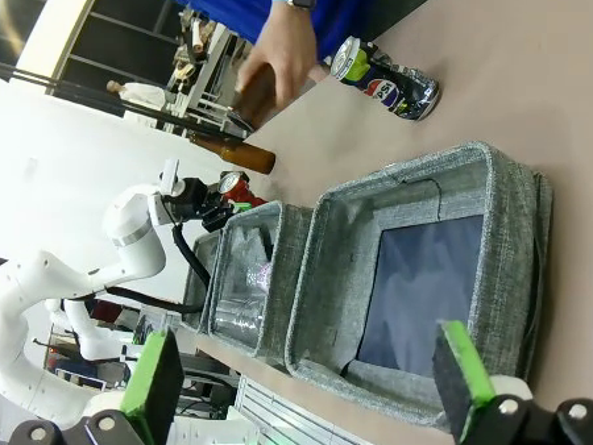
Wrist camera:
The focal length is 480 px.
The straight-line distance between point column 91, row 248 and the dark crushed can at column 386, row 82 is one hundred eighty-five centimetres.
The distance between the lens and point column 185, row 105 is four hundred seventy centimetres.
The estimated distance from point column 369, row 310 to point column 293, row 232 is fifteen centimetres.
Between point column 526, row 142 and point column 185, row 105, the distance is four hundred sixty-four centimetres.
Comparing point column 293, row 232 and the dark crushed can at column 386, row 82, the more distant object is point column 293, row 232.
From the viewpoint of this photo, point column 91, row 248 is two hundred four centimetres away.
